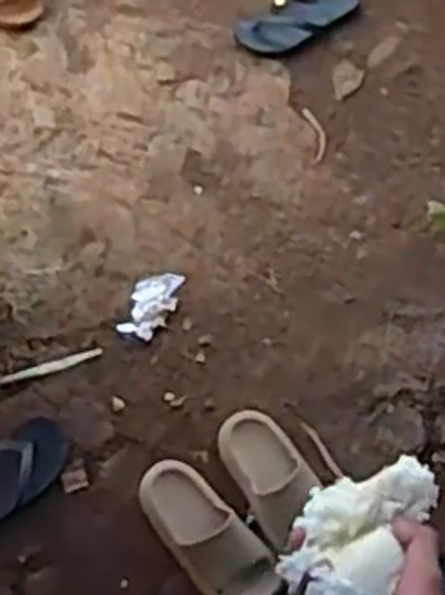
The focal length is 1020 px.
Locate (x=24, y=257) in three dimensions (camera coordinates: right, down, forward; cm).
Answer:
(-33.9, -6.8, 175.2)

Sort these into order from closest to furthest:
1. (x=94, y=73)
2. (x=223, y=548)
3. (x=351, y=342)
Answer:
(x=223, y=548)
(x=351, y=342)
(x=94, y=73)

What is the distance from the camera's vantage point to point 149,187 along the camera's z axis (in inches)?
72.59

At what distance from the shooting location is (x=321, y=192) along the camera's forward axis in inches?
71.75

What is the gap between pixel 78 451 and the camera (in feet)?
5.354

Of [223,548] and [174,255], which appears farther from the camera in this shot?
[174,255]

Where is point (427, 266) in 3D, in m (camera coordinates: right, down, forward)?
(0.352, -0.052, 1.753)

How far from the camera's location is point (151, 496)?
5.225ft

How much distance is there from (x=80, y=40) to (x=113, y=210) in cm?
35.9

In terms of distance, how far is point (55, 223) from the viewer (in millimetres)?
1795

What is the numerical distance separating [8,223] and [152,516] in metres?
0.575

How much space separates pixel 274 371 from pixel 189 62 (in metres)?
0.646

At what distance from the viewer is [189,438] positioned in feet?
5.369

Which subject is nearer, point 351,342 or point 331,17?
point 351,342

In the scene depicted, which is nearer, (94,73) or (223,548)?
(223,548)

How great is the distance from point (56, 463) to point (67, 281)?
1.046ft

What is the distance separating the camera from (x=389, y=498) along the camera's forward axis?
72.0 centimetres

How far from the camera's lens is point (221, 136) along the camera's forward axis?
183.7 centimetres

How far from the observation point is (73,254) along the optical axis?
1.770m

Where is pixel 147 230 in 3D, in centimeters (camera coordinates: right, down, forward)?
(-13.2, -11.7, 180.4)

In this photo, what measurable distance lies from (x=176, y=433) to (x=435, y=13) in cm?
97.8

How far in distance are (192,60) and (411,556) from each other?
143.4 cm

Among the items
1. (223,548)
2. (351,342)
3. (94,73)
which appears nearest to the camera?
(223,548)
